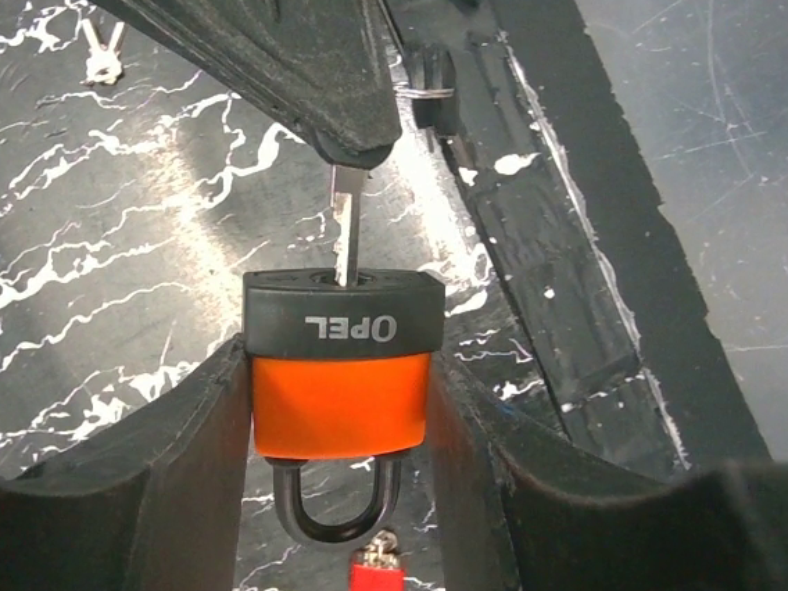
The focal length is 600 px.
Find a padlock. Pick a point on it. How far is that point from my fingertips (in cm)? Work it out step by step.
Where the fingertips would meet: at (338, 359), depth ≈ 14.9 cm
Padlock: at (378, 572), depth ≈ 37.8 cm
Forward = object depth - fingertip depth = 37.8 - 14.9 = 22.9 cm
Right of the fingertips ≈ 2.1 cm
Down from the fingertips ≈ 16.2 cm
Straight-line distance = √(forward² + right² + down²) = √(22.9² + 2.1² + 16.2²) = 28.1 cm
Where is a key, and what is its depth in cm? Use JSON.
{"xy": [103, 65], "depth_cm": 39.0}
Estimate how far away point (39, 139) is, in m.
0.394
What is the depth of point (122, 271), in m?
0.395
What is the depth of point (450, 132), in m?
0.402
